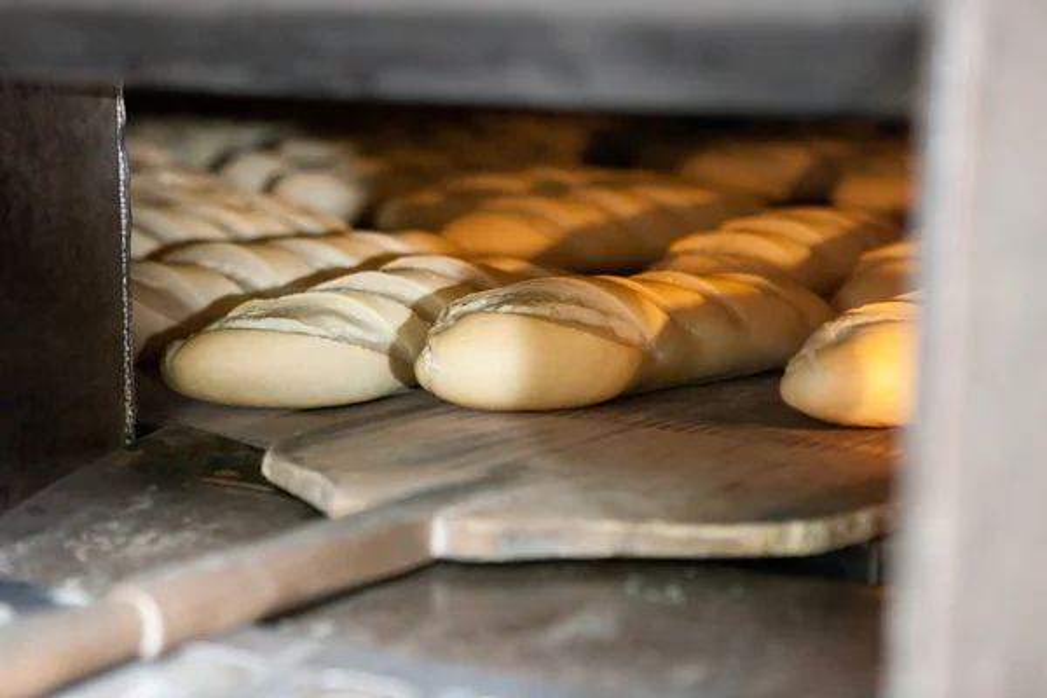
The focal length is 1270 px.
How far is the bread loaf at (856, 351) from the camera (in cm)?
171.2
